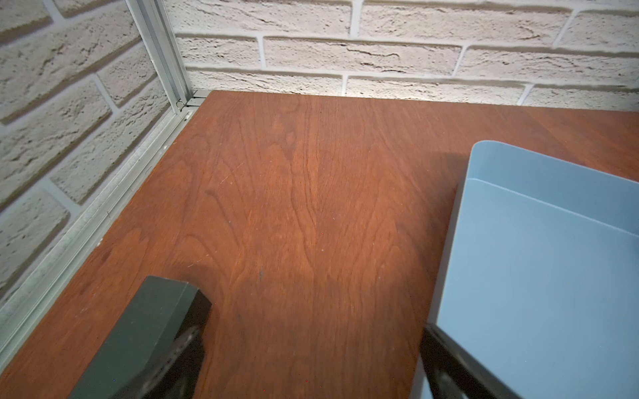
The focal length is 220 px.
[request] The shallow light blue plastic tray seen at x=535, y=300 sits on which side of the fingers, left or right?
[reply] Pretty sure it's right.
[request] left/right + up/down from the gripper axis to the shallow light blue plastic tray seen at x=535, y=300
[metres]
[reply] Move 0.166 m to the right and 0.048 m down.
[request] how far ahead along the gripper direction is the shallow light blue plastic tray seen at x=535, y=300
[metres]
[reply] I'd say 0.057 m.
